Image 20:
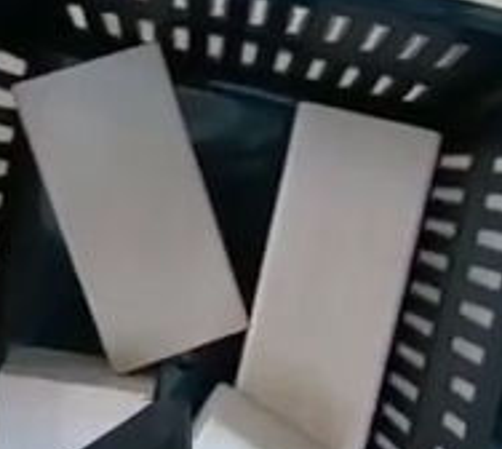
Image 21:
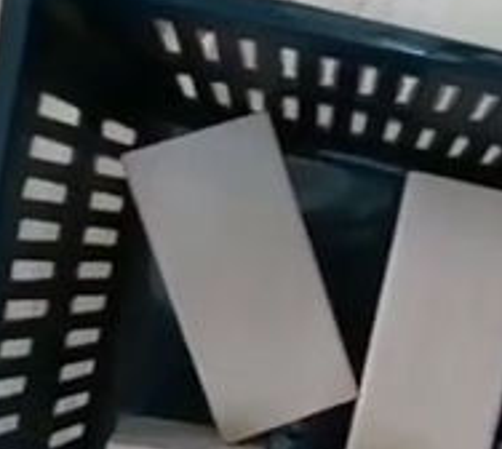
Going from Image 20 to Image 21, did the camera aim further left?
Yes.
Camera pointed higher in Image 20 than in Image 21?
No.
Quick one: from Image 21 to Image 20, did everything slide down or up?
Up.
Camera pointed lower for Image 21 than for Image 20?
No.
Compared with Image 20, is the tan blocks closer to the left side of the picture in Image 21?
No.
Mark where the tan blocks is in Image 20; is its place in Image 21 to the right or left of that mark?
Right.
